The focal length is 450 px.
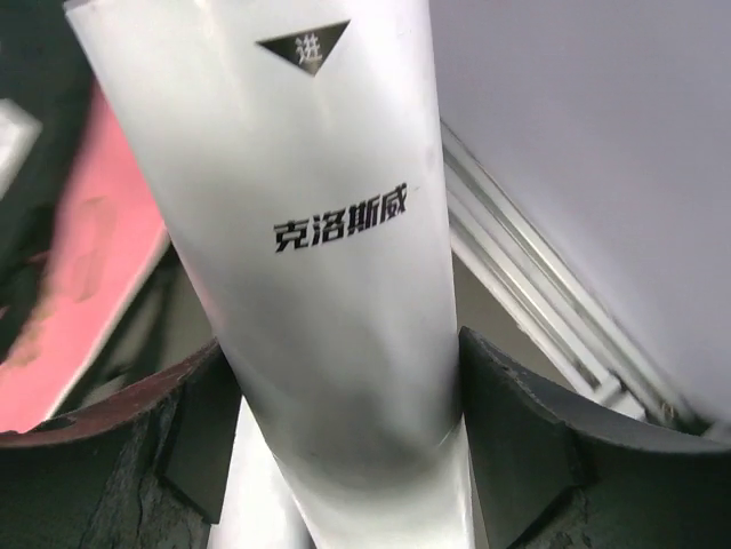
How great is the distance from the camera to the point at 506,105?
0.25m

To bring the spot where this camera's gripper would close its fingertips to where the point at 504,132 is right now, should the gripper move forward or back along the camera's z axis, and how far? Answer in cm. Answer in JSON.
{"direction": "forward", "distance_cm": 12.3}

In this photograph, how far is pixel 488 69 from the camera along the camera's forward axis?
0.802 feet

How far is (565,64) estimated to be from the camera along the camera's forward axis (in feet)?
0.67

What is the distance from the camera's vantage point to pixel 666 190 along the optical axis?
0.21 m

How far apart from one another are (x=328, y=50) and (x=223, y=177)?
0.093ft

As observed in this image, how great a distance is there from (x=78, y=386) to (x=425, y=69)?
0.33m

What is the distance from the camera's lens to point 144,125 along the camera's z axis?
0.08 m

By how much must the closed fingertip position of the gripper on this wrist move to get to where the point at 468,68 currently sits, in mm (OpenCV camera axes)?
(63, -141, 106)

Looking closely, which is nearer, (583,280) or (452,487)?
(452,487)

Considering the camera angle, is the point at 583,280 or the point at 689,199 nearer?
the point at 689,199

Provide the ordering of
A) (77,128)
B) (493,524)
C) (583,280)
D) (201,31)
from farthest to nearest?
(583,280), (77,128), (493,524), (201,31)

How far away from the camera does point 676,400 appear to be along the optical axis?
36.8 centimetres

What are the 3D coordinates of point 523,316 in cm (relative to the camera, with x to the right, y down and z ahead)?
(11.8, 2.8, 33.2)

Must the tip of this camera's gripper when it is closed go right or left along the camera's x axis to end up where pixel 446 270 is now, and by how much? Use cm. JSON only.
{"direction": "right", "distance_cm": 2.4}

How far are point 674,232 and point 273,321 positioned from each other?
0.23 m

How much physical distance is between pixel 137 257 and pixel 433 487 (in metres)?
0.26

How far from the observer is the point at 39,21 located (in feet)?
0.94

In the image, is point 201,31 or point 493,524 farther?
point 493,524

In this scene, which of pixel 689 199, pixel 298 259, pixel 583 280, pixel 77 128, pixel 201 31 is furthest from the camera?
pixel 583 280

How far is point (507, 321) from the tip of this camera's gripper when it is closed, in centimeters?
21.2

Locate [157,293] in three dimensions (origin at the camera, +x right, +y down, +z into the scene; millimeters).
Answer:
(-147, 11, 314)

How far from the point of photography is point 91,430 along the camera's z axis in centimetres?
6.9

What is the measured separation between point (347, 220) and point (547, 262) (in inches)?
11.04

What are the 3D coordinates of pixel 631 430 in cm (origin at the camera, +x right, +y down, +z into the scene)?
(4.3, 2.5, 7.2)

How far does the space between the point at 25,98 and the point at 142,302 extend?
0.15 meters

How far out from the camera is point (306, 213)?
0.08 meters
